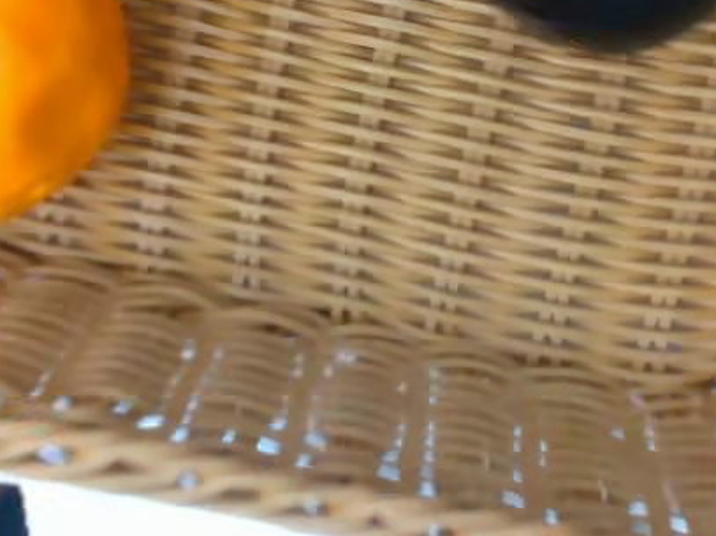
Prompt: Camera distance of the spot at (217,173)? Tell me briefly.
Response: About 26 centimeters from the camera.

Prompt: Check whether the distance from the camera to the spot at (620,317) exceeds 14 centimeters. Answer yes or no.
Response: Yes.

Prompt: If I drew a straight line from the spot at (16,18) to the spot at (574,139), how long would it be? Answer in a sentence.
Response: The distance is about 13 centimeters.

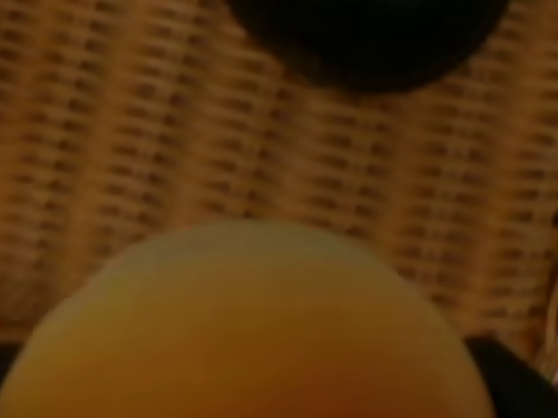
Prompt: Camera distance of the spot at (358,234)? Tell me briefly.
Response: About 24 centimeters from the camera.

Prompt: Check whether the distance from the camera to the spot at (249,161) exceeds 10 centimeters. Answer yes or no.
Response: Yes.

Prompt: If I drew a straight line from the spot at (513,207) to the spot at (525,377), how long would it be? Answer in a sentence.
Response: The distance is about 15 centimeters.

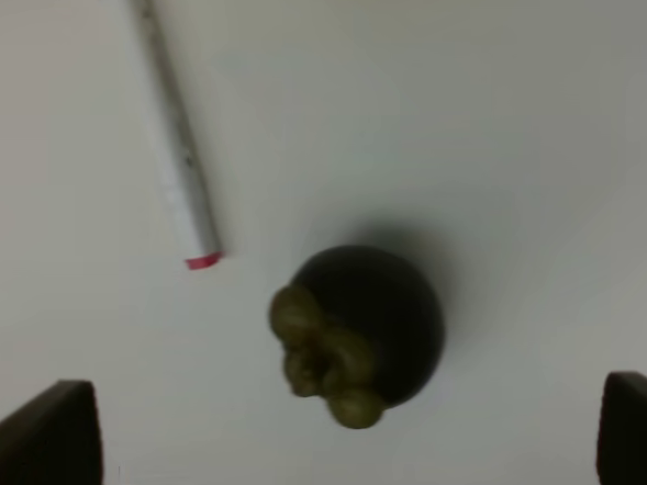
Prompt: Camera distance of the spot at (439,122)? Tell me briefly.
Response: About 26 centimeters from the camera.

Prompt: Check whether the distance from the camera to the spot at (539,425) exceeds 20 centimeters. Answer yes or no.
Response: Yes.

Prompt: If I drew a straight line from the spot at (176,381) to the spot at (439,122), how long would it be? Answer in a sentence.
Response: The distance is about 18 centimeters.

